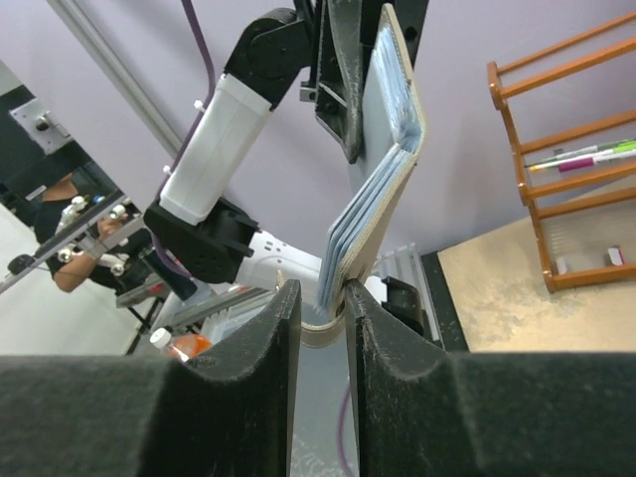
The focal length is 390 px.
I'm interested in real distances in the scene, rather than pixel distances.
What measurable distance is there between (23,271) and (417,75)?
3.512 ft

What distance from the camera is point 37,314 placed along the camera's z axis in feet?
7.772

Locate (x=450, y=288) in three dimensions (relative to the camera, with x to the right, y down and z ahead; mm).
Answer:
(227, 81, 700)

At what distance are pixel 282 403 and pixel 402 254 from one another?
29.96 inches

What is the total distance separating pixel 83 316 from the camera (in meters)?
2.629

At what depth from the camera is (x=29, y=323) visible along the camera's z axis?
230.8 cm

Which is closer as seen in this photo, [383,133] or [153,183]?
[383,133]

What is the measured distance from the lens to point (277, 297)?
0.120m

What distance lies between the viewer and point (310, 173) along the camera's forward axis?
749 mm

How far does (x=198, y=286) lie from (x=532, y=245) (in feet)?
3.395

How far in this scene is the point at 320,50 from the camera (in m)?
0.255

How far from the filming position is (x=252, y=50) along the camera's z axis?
32.3cm

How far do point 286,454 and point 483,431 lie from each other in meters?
0.086

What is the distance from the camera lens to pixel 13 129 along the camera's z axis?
947 millimetres

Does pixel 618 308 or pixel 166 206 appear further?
pixel 618 308

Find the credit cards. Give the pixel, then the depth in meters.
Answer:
[356,217], 0.150 meters

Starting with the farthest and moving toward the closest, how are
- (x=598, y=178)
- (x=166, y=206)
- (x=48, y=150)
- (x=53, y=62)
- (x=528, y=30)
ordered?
(x=48, y=150), (x=53, y=62), (x=528, y=30), (x=598, y=178), (x=166, y=206)

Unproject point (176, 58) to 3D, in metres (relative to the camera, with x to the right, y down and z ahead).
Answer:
(-0.245, -0.306, 0.638)
